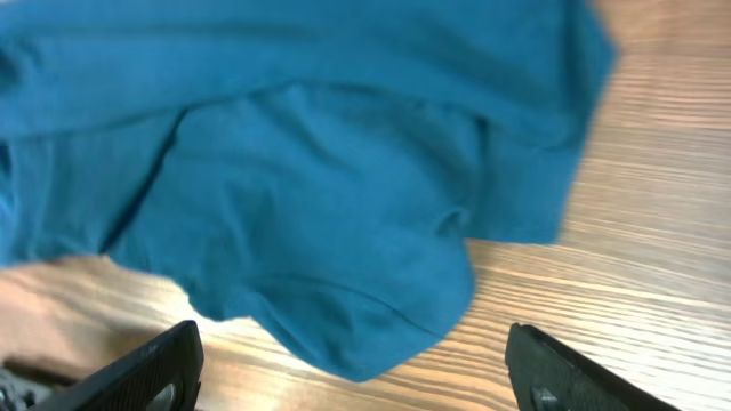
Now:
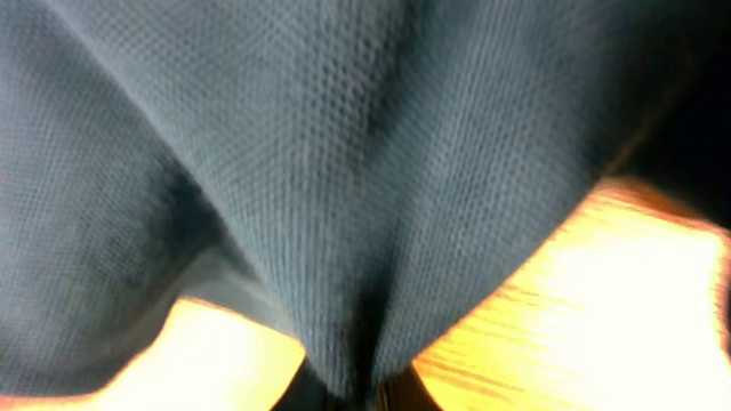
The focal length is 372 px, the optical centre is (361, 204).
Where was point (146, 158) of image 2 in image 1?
[257, 227]
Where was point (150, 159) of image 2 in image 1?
[258, 227]
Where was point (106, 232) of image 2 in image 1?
[245, 251]
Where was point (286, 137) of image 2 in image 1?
[295, 215]
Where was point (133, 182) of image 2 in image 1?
[253, 235]
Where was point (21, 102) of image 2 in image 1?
[224, 216]
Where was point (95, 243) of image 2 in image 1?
[241, 255]
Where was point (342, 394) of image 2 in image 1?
on the gripper
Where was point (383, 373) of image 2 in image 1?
on the gripper
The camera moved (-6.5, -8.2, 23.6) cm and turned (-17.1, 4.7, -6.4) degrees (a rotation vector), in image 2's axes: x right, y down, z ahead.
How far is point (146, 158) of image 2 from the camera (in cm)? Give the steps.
Same point in image 1: (257, 227)
Lens distortion: small
With the camera's turn undone = (257, 227) rotated by (17.1, -4.7, 6.4) degrees = (224, 99)
Shift in x = 224 - 146 = 78 px
Pixels from centre = 224 - 361 = -137 px
Depth = (focal length · move right - pixels from centre · move ahead) / shift = (372 · (-6.5) - (-137) · 23.6) / 78 = (-2418 - (-3233.2)) / 78 = 815.2 / 78 = 10.5 cm
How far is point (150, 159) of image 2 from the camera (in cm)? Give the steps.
Same point in image 1: (258, 227)
Lens distortion: small
With the camera's turn undone = (258, 227) rotated by (17.1, -4.7, 6.4) degrees = (225, 99)
Shift in x = 225 - 150 = 75 px
Pixels from centre = 225 - 361 = -136 px
Depth = (focal length · move right - pixels from centre · move ahead) / shift = (372 · (-6.5) - (-136) · 23.6) / 75 = (-2418 - (-3209.6)) / 75 = 791.6 / 75 = 10.6 cm
